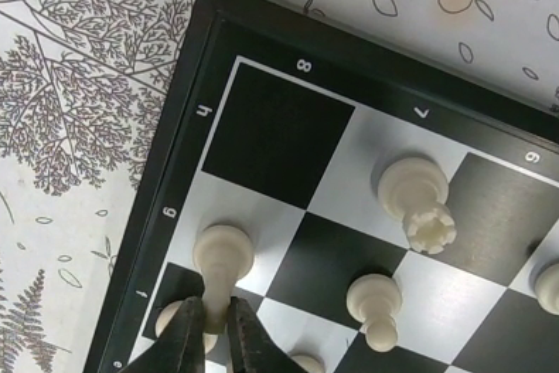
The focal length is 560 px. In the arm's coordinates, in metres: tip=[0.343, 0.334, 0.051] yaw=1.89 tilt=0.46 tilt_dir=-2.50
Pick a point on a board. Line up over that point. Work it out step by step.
Board: at (290, 111)
Where the gripper would land: (212, 313)
Offset right in the picture ≈ 0.018 m
Offset up in the picture ≈ 0.050 m
Picture right, in the arm's axes = (cos(yaw), sin(yaw)) = (cos(1.89), sin(1.89)) = (-0.314, 0.949)
Picture up, in the arm's axes = (-sin(yaw), cos(yaw)) = (-0.949, -0.314)
Move = offset right · picture right + offset up · picture up = 0.018 · (-0.314, 0.949) + 0.050 · (-0.949, -0.314) = (-0.053, 0.001) m
Goal = tip + move = (0.343, 0.334) + (-0.053, 0.001) = (0.290, 0.335) m
Length of the move = √((-0.053)² + 0.001²) = 0.053 m
Lined up to begin with (within 0.02 m)? 0.053 ≥ 0.02, so no
